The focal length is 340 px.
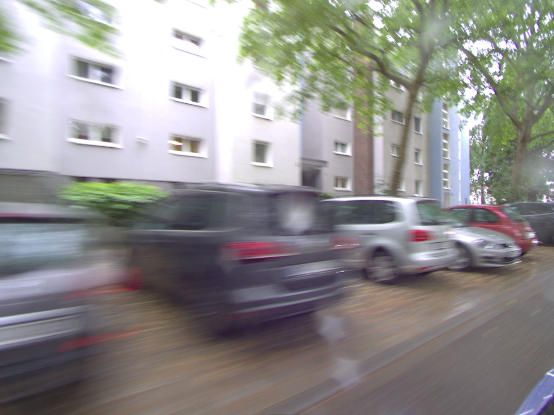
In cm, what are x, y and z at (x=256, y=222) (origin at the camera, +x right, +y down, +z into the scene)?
(-21, 14, 346)

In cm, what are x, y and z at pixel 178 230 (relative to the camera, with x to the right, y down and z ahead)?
(-126, 28, 438)

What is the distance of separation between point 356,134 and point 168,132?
15.7 metres

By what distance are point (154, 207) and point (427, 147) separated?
3065cm

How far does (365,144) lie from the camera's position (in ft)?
89.1

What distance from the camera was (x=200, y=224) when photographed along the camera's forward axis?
404 centimetres

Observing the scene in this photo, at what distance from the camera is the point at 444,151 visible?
31333 millimetres

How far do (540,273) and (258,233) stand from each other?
7.19 metres

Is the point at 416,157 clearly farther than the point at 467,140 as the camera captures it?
No

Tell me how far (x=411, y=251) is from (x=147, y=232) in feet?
14.8

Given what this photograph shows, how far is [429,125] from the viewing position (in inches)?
1241

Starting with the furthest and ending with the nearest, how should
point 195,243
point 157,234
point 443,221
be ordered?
point 443,221
point 157,234
point 195,243

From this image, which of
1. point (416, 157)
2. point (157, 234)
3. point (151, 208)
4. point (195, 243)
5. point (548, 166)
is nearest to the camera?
point (195, 243)

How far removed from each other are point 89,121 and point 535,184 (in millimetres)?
52265

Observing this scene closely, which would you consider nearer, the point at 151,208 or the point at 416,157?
the point at 151,208

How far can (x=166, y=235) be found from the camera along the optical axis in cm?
469

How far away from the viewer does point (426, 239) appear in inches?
239

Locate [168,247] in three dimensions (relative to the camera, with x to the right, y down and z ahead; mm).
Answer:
(-1450, 507, 4593)

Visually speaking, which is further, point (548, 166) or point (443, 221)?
point (548, 166)

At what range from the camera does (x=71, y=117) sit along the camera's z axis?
15163 millimetres

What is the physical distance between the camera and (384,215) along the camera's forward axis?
6.59 m

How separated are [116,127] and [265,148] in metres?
8.26

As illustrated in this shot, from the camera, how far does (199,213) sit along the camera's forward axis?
164 inches
